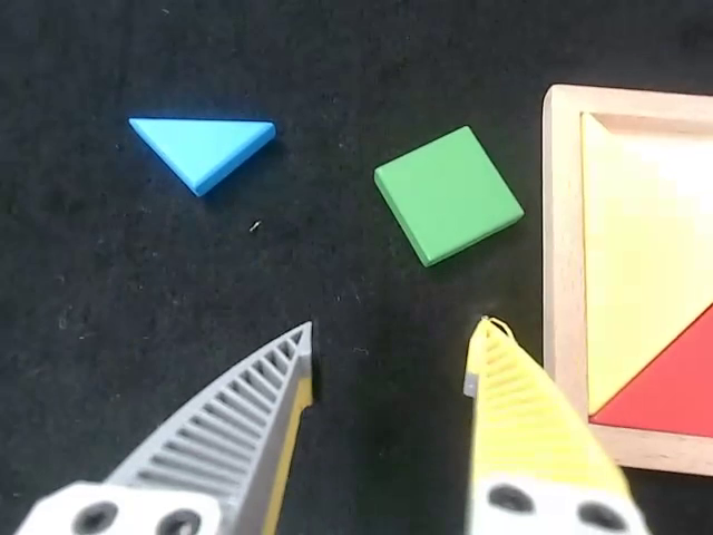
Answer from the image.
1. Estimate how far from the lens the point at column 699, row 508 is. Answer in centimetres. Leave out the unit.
14.4
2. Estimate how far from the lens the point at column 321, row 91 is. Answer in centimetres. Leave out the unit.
17.8
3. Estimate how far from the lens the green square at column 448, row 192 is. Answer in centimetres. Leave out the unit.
15.9
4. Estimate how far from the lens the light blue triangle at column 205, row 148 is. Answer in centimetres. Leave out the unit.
16.4
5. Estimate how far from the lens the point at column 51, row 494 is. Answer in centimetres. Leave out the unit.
14.5
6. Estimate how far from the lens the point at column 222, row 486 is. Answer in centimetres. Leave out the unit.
8.1
